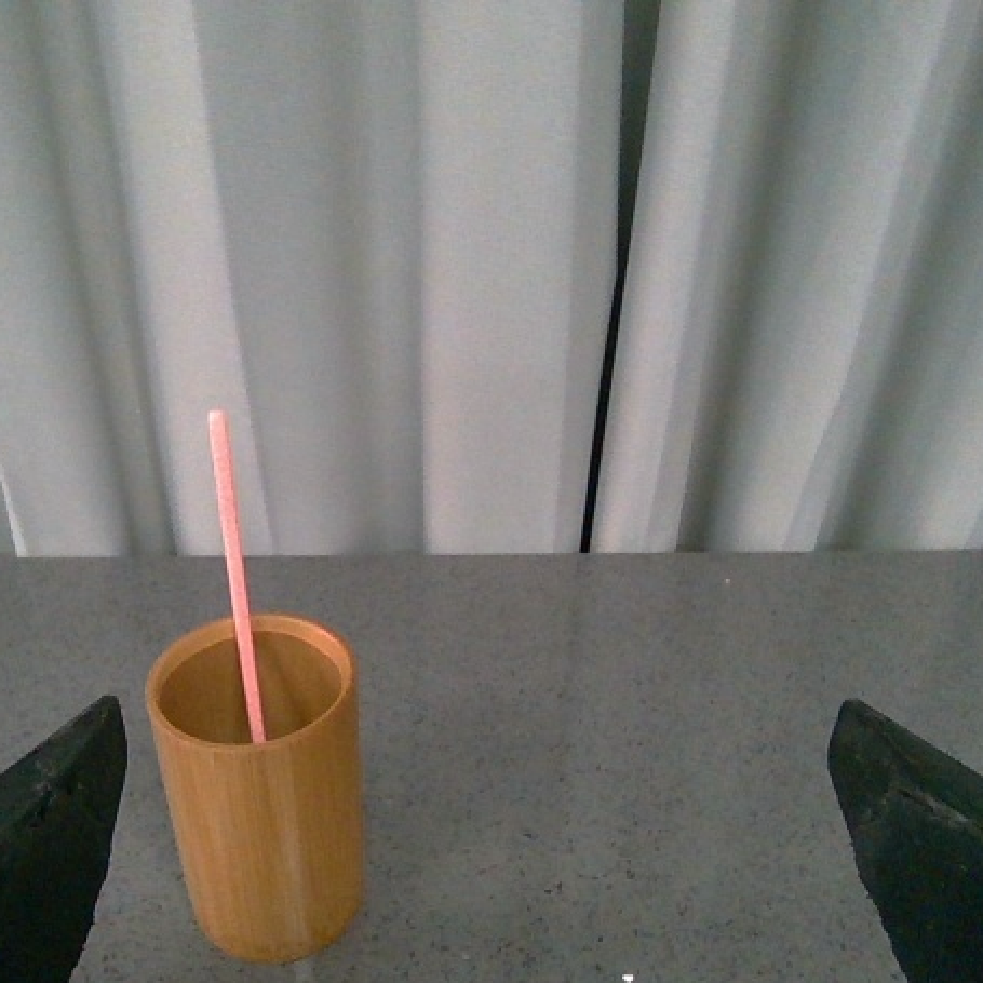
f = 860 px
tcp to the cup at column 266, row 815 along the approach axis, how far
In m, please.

0.146

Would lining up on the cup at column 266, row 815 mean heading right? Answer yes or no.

no

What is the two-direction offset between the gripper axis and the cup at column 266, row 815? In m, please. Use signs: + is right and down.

(-0.054, 0.181)

